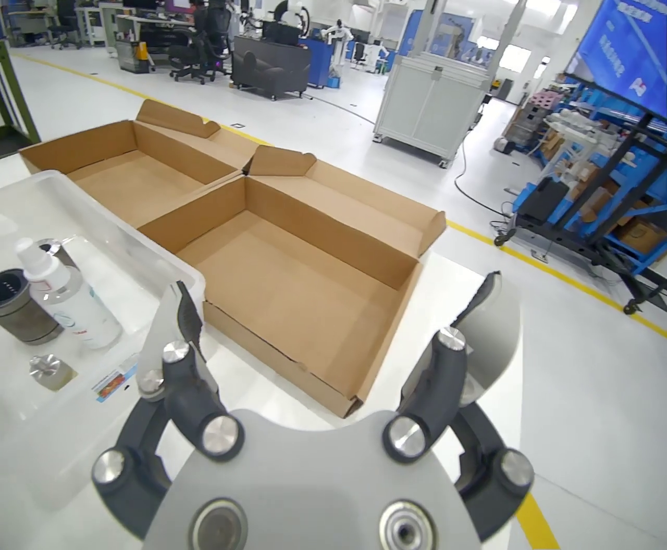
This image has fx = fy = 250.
How far off is the point at 266,283 from the point at 80,117 in m? Just the number. 2.727
Tell me the distance between the camera and the point at 193,64. Answer in m. Just the number. 3.221
What's the range from the camera to the point at 185,449 in m? Just the number. 0.214
How distant is the point at 470,420 from the point at 185,449 in m? Just the number. 0.247
How far is the point at 353,165 from me, looking through this camera in m? Just the number. 2.058
How much farther from the viewer is the point at 266,283 than the point at 470,420 in m? Just the number. 0.277
How far back is the point at 80,117 relative to the point at 366,185, as seen by the camera in m? Just the number. 1.290
